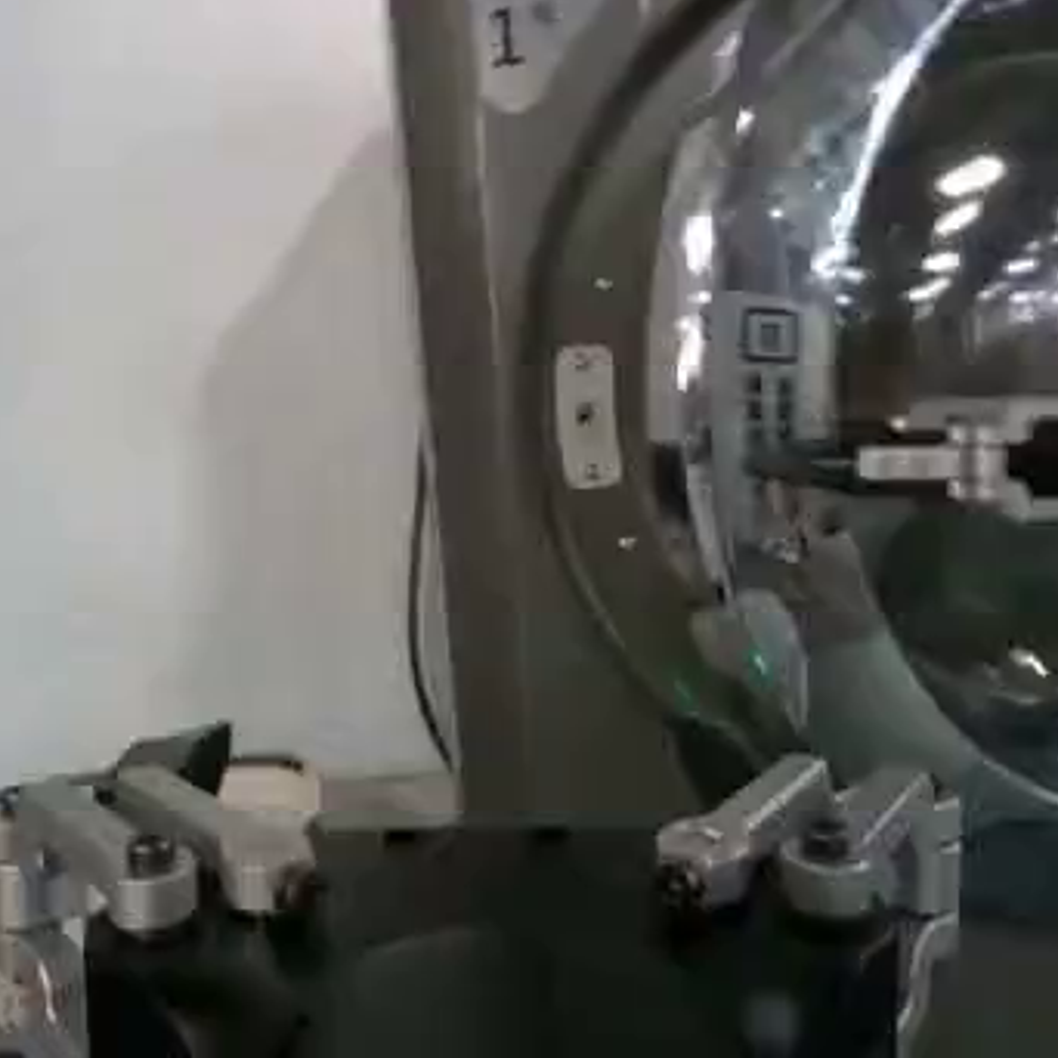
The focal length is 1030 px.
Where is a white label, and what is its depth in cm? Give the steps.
Location: (583, 375)
Opposite edges: (581, 346), (593, 488)
Size in pixels = sqrt((593 - 581)^2 + (488 - 346)^2) = 143 px
True size ≈ 8.4 cm
Distance from the camera = focal length * true size / size in pixels = 1030 * 8.4 / 143 = 60.5 cm
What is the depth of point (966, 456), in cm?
31.8
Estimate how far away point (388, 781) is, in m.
1.348
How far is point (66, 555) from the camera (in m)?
1.372
